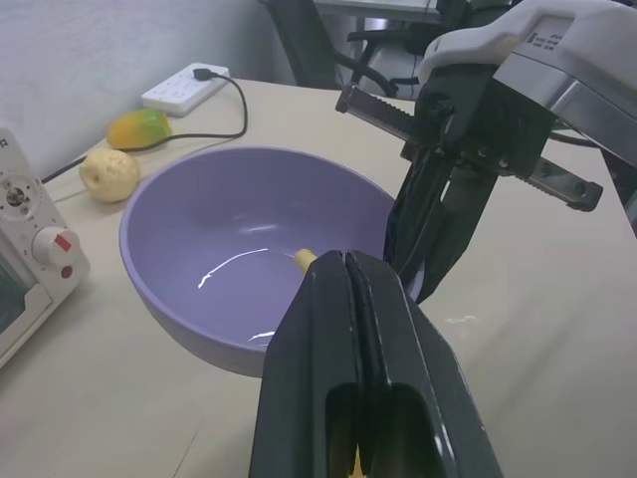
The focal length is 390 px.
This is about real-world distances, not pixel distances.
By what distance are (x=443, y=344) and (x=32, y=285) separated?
40.4 centimetres

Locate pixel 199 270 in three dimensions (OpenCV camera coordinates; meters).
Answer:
(-0.061, 0.016, 0.210)

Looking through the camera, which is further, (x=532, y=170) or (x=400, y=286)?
(x=532, y=170)

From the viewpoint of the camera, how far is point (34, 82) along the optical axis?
1.742 feet

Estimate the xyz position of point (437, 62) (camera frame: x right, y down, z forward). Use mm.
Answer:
(53, -76, 166)

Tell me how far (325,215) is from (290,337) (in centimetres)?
17.2

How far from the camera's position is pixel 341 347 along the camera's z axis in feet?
0.20

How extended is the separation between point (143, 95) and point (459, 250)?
693 millimetres

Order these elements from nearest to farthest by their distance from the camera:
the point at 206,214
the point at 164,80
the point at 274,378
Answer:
the point at 274,378 → the point at 206,214 → the point at 164,80

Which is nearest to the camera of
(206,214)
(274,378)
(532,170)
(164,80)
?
(274,378)

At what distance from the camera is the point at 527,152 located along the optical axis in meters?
0.15

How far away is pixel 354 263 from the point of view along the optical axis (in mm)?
81

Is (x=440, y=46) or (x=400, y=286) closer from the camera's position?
(x=400, y=286)

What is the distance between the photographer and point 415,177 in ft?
0.57

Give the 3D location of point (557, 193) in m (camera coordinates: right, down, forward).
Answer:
(0.105, -0.020, 0.166)

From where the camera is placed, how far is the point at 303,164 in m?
0.23

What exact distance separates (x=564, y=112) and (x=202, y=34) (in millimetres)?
842

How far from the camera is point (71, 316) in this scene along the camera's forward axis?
15.93 inches

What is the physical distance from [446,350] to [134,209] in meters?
0.15

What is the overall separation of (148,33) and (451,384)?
2.606ft

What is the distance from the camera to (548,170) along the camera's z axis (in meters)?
0.16

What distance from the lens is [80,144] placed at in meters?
0.60

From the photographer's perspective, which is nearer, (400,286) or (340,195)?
(400,286)
